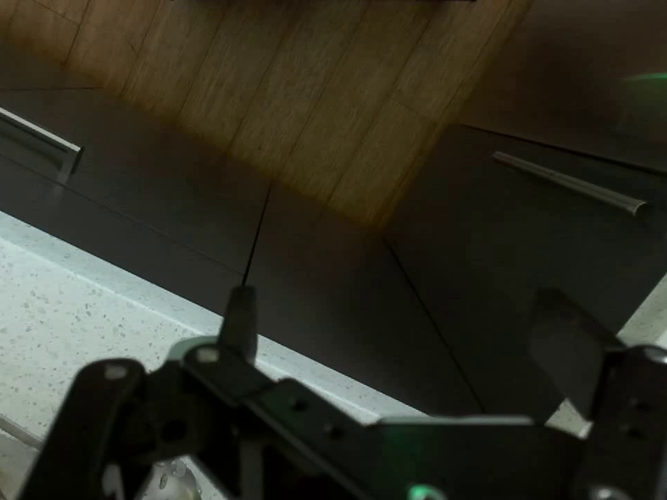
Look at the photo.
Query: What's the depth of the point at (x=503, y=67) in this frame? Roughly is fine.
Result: 108 cm
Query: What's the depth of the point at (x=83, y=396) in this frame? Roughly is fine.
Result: 10 cm
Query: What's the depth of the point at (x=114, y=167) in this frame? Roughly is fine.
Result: 69 cm
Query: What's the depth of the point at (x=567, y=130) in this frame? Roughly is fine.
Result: 69 cm
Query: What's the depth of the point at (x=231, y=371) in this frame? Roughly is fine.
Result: 11 cm
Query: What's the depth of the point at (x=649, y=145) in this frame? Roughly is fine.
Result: 52 cm
